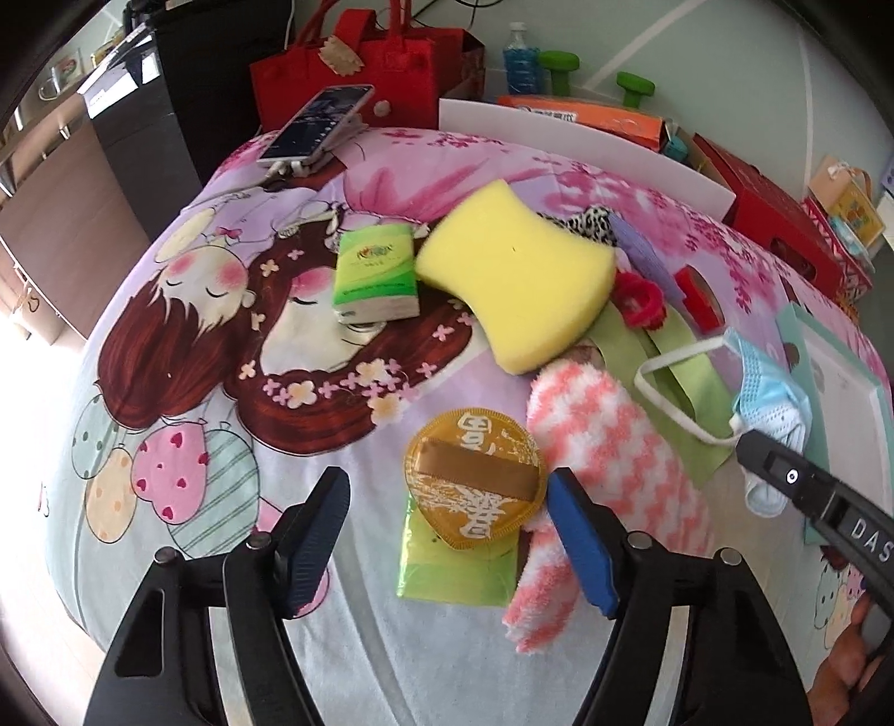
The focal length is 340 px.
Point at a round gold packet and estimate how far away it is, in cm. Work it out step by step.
Position in the image: (473, 469)
Opposite edges: (417, 502), (535, 445)
Size in pixels = √((535 − 417)² + (502 − 445)²) = 131 px
Physical size ≈ 4.7 cm
Depth = focal length × physical size ÷ size in pixels = 340 × 4.7 ÷ 131 = 12.2 cm
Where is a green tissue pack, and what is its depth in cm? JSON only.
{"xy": [374, 266], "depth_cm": 18.6}
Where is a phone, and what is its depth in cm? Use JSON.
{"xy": [302, 137], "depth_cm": 27.0}
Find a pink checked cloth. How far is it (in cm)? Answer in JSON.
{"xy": [585, 424], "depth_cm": 13.0}
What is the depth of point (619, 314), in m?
0.166
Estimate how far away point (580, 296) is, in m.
0.140
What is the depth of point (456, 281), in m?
0.171
